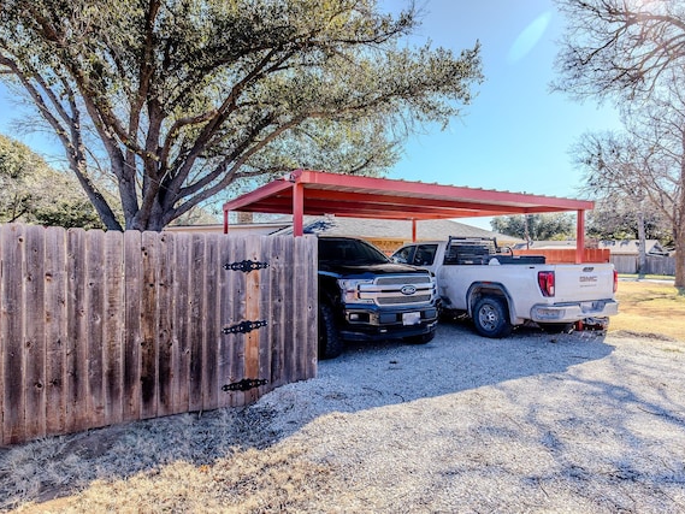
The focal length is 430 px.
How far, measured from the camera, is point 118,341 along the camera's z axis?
3.83 meters

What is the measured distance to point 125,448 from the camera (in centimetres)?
346

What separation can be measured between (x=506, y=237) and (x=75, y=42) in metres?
22.3

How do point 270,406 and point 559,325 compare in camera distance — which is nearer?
point 270,406

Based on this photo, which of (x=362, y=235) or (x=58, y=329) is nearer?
(x=58, y=329)

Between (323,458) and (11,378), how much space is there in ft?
8.37

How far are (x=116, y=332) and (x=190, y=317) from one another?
25.5 inches

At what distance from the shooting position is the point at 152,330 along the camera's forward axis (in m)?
3.99

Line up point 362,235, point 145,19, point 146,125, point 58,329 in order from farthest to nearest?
1. point 362,235
2. point 146,125
3. point 145,19
4. point 58,329

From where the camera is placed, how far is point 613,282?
7446 millimetres

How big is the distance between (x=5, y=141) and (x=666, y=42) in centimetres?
2935

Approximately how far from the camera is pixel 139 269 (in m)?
3.92

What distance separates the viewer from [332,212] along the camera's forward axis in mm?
12362

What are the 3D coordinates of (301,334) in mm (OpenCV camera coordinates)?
(-469, 885, 4922)

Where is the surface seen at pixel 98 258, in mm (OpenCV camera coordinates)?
(-2121, 10, 3732)

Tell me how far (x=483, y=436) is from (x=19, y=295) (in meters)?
3.95

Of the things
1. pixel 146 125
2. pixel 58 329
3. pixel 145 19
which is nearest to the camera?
pixel 58 329

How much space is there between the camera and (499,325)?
7.53 m

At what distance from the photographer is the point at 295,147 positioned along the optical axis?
1271 cm

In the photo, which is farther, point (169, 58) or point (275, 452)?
point (169, 58)

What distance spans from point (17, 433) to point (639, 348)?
27.3 ft

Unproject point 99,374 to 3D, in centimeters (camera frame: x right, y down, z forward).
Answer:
(-213, 103, 376)

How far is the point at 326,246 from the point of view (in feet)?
24.2
